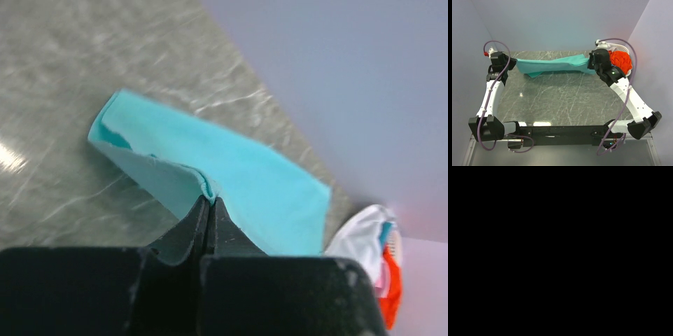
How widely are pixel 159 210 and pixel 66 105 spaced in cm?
17.6

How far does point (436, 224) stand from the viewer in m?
0.734

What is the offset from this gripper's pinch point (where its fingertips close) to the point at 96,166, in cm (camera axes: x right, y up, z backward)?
(-14.7, 2.2, -18.2)

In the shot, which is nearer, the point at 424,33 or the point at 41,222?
the point at 41,222

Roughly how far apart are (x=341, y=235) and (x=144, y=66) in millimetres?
639

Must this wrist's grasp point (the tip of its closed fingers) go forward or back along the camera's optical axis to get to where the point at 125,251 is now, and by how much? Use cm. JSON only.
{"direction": "back", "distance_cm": 11.5}

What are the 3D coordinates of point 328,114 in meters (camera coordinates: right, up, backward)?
(0.212, 0.111, -0.549)

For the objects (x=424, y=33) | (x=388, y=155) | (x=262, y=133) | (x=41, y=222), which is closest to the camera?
(x=41, y=222)

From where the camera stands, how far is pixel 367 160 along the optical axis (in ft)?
2.044

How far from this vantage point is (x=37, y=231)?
0.946 ft

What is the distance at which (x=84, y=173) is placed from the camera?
0.321 meters

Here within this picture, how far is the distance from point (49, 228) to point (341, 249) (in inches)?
25.57

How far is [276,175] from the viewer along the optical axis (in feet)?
1.814

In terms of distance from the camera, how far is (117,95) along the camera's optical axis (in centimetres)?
34.7

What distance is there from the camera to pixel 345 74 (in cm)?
45.4

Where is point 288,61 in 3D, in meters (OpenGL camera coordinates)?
(0.115, 0.190, -0.477)

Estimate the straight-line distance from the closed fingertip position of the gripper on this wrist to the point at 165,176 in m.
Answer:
0.049

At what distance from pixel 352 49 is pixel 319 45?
0.049m

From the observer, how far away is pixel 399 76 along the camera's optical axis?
41.5 cm

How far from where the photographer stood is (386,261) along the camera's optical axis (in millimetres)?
743

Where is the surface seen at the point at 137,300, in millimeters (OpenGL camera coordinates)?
(-11, -17, -35)

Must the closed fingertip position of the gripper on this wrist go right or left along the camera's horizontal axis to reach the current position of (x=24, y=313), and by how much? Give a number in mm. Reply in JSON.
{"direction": "left", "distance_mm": 16}

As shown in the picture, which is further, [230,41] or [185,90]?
[230,41]

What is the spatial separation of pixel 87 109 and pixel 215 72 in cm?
22.3

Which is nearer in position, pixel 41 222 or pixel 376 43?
pixel 41 222

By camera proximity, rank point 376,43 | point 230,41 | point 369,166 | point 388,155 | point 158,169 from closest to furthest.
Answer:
point 158,169, point 376,43, point 230,41, point 388,155, point 369,166

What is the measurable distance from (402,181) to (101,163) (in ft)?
2.101
